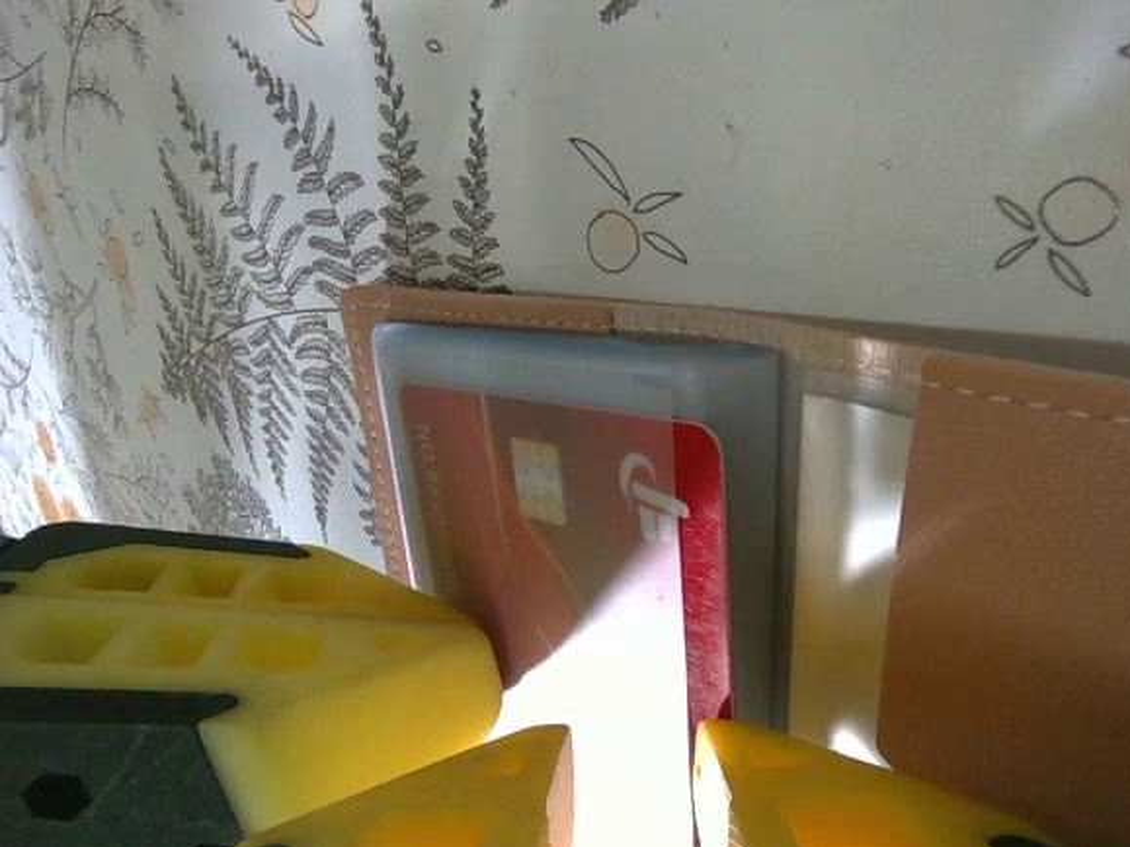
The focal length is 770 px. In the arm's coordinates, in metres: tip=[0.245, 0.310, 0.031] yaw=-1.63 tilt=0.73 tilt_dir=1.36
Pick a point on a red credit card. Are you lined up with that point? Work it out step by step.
Red credit card: pixel (566, 527)
Going straight down, the gripper lands at: (661, 740)
Gap right in the picture: about -0.015 m
Gap up in the picture: about 0.025 m
Picture right, in the arm's axes = (cos(yaw), sin(yaw)) = (cos(-1.63), sin(-1.63)) = (-0.059, -0.998)
Picture up, in the arm's axes = (-sin(yaw), cos(yaw)) = (0.998, -0.059)
Move = gap right * picture right + gap up * picture up = -0.015 * (-0.059, -0.998) + 0.025 * (0.998, -0.059) = (0.026, 0.013) m
Target = tip + move = (0.245, 0.310) + (0.026, 0.013) = (0.271, 0.323) m
Distance to move = sqrt(0.026^2 + 0.013^2) = 0.029 m
Lined up (within 0.02 m)? 0.029 >= 0.02, so no
